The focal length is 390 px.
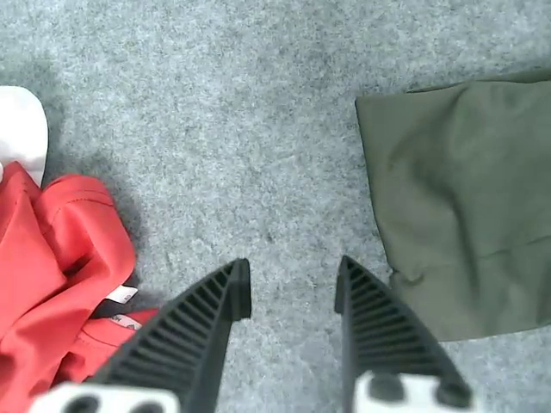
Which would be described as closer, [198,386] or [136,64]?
[198,386]

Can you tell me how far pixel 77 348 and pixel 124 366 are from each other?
0.184 meters

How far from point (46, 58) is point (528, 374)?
389 mm

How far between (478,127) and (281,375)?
21.1 centimetres

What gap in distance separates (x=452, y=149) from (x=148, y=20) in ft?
0.713

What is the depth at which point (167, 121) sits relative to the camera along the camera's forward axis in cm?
26.0

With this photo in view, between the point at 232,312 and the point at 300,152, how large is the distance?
15.8 centimetres

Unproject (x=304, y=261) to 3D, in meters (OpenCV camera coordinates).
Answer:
(0.021, 0.037, 0.263)

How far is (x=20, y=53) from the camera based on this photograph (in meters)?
0.261

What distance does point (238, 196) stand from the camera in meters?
0.262

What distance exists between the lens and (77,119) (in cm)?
26.2

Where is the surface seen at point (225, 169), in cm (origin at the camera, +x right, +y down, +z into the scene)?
(-3.2, -2.5, 26.1)

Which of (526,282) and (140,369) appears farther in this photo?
(526,282)

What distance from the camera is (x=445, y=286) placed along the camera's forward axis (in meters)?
0.261

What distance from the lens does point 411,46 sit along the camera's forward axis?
0.254 m

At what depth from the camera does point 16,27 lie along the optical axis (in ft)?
0.853

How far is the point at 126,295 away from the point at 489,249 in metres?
0.243

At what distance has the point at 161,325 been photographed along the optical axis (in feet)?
0.319

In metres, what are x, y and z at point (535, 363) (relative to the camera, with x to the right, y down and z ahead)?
(0.178, 0.106, 0.262)

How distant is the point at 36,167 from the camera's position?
0.255 m
